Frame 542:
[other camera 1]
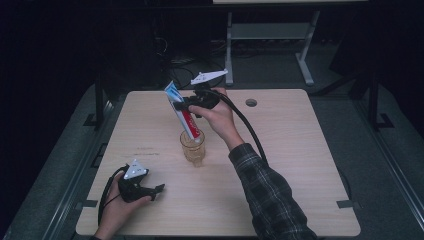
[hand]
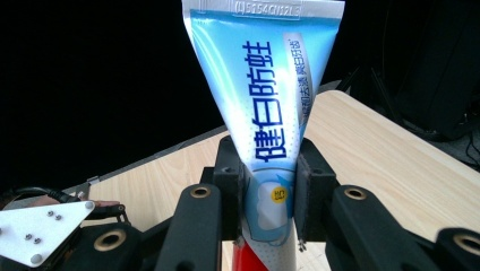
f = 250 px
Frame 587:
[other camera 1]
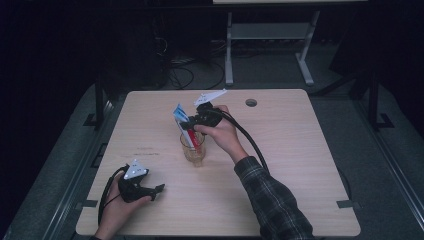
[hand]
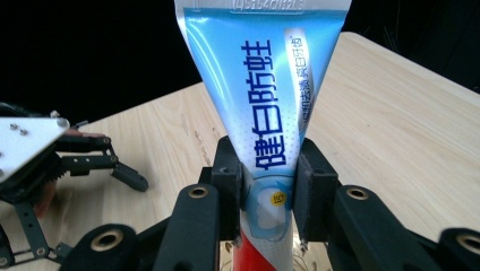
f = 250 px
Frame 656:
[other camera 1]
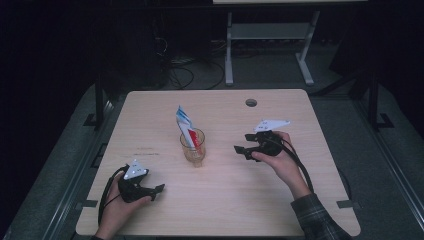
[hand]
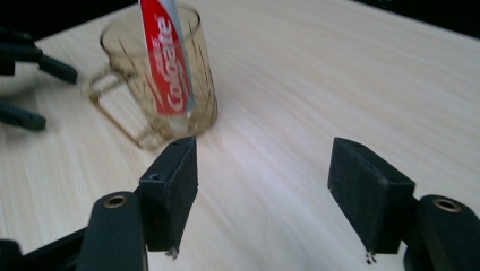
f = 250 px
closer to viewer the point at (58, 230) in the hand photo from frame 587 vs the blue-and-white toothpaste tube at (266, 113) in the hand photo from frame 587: the blue-and-white toothpaste tube at (266, 113) in the hand photo from frame 587
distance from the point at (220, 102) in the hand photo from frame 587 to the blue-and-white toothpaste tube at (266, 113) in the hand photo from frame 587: 1.7 centimetres
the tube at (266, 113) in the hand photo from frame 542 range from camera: 8.5 centimetres
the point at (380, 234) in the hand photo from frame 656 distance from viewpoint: 7.1 centimetres
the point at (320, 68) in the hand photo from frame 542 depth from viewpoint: 9.1 centimetres
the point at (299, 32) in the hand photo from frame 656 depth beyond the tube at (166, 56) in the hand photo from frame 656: 17.9 centimetres
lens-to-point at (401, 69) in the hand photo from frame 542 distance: 115.7 centimetres
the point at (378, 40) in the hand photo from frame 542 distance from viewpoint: 115.7 centimetres
